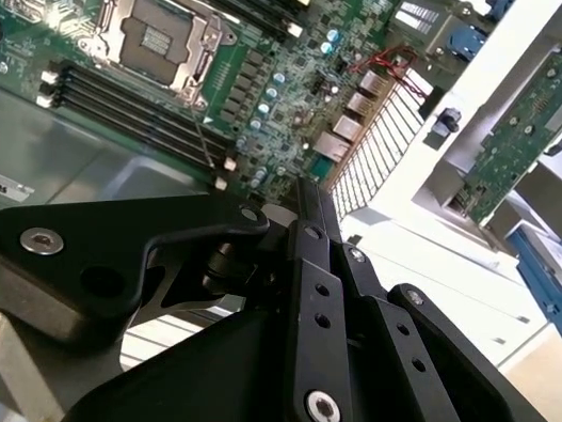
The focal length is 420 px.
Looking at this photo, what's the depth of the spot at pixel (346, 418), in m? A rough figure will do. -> 0.06 m.
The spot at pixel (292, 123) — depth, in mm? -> Roughly 341 mm.
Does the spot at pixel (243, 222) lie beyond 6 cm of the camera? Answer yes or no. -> Yes
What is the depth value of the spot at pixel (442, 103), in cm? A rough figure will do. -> Depth: 18 cm.
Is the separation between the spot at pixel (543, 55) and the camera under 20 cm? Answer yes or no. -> No
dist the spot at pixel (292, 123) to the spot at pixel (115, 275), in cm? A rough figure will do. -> ~28 cm
